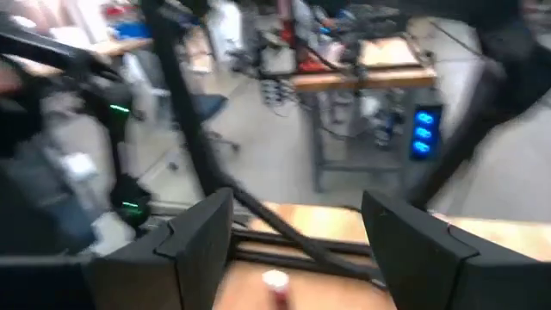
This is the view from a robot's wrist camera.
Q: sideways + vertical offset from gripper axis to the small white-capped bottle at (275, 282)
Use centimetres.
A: left 0.8, down 29.3
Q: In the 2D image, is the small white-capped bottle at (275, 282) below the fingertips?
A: yes
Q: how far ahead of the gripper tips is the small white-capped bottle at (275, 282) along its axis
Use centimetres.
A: 24.7
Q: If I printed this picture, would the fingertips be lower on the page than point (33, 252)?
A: no
